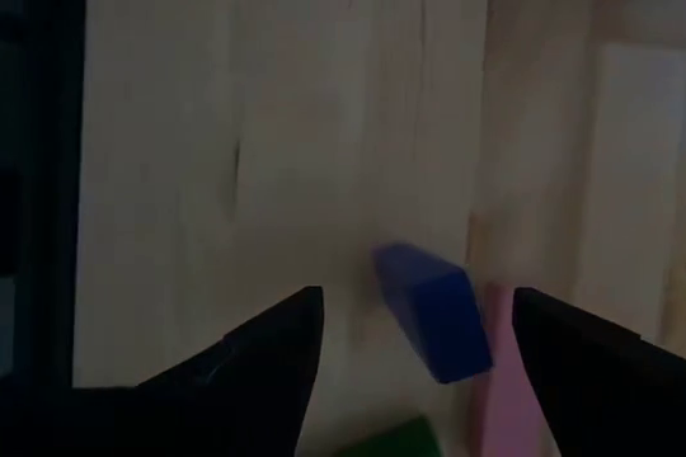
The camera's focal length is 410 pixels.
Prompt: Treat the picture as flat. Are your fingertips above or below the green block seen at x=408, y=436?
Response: above

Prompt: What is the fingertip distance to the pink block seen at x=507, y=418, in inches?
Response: 4 inches

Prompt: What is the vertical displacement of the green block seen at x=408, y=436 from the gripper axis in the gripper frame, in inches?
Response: down 3 inches

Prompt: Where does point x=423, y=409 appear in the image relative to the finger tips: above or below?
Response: below

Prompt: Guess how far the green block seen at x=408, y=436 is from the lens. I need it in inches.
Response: 7 inches

